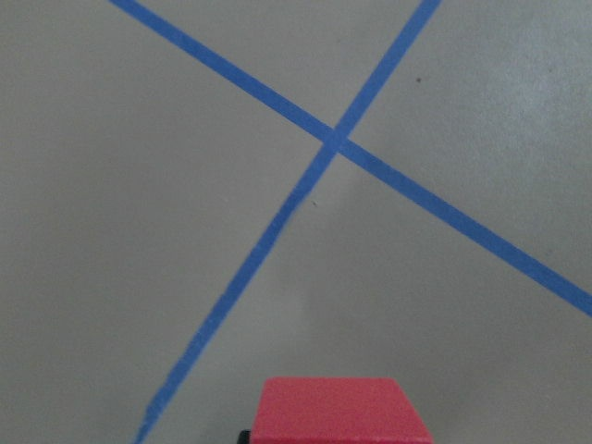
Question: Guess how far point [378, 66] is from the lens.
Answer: 24.9 cm

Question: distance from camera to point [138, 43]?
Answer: 27.0 cm

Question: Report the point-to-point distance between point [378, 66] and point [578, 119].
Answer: 11.3 cm

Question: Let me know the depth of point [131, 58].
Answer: 26.9 cm

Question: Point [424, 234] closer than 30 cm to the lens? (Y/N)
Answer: Y

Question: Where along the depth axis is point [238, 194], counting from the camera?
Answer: 25.3 cm

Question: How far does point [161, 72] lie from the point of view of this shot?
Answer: 26.6 cm

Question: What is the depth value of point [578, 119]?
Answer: 23.2 cm

